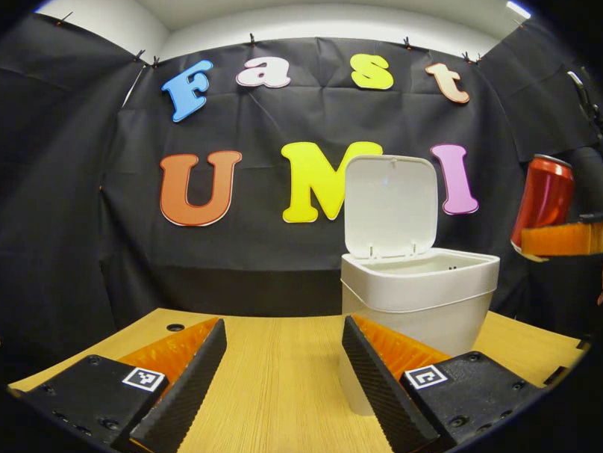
Query: Estimate the camera's range to the point at (375, 351). Reply in plain English.
Result: From the viewpoint of this photo, the point at (375, 351) is 10.0 cm away.
Query: camera to the point at (456, 362) distance pls
Reply in plain English.
Result: The scene depth at the point at (456, 362) is 6.7 cm.
Query: Distance from camera: which is greater, the point at (423, 244) or the point at (179, 111)? Reply in plain English.
Result: Comparing the point at (179, 111) and the point at (423, 244), the more distant object is the point at (179, 111).
